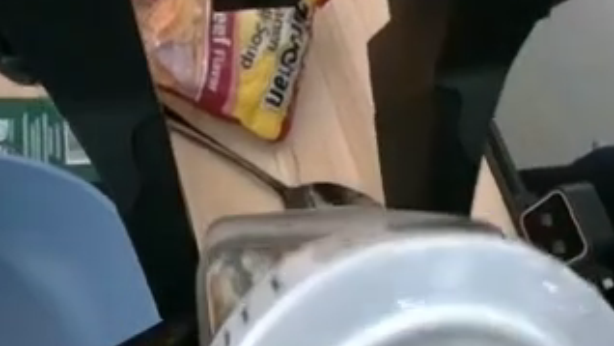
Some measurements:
Query: Is the spot at (105, 238) nearer to the point the photo was taken from than the spot at (26, 109)?
(A) Yes (B) No
Result: A
Query: Based on this photo, what's the distance between the spot at (26, 109) and the spot at (277, 80)?
(A) 0.076 m (B) 0.136 m
Result: B
Query: distance from camera to the spot at (277, 80)?
(A) 0.709 m (B) 0.373 m
Result: B
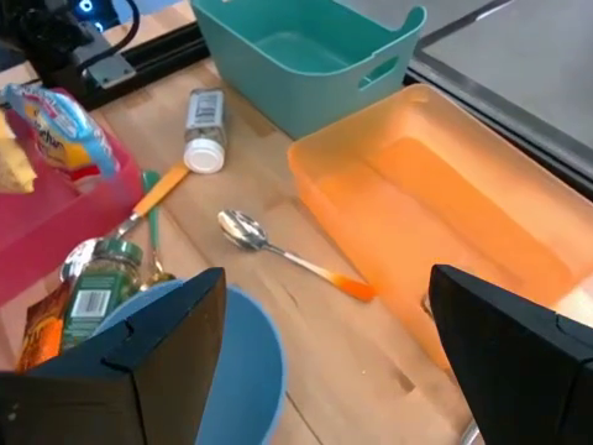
Query: Is the spot at (554, 46) nearer to the point the photo was taken from than the spot at (473, 370)?
(A) Yes (B) No
Result: B
Query: Based on this photo, what's the distance between the spot at (554, 46) and the spot at (231, 246)?
(A) 2.296 m (B) 4.502 m
Result: A
Query: distance from camera to the spot at (231, 246)?
(A) 0.048 m (B) 0.098 m (C) 0.415 m (D) 0.202 m
Result: C
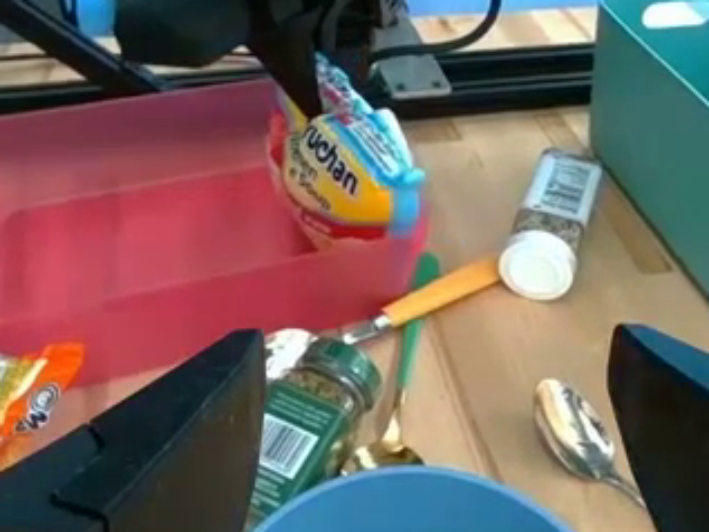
Query: Is the spot at (224, 457) nearer to the point the photo was taken from than the spot at (667, 153)?
(A) No (B) Yes
Result: B
Query: Based on this photo, what's the distance between the spot at (396, 521) and the spot at (345, 369)?
(A) 0.050 m (B) 0.164 m (C) 0.090 m
Result: C
Query: distance from camera to the spot at (345, 369)?
(A) 0.564 m (B) 0.888 m (C) 0.358 m
Result: C
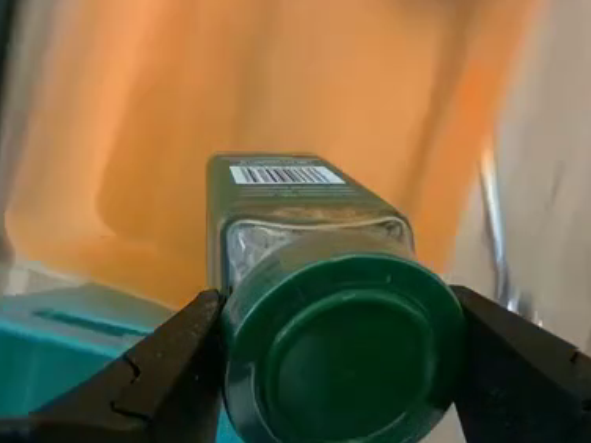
Query: Is the spot at (439, 407) nearer to the point the photo was taken from than the spot at (170, 80)?
(A) Yes (B) No
Result: A
Query: Based on this photo, what's the distance between the spot at (170, 80) and the spot at (555, 154)?
(A) 0.205 m (B) 0.056 m (C) 0.107 m
Result: A
Query: distance from camera to the spot at (555, 376)?
(A) 0.133 m (B) 0.260 m (C) 0.068 m
Result: C
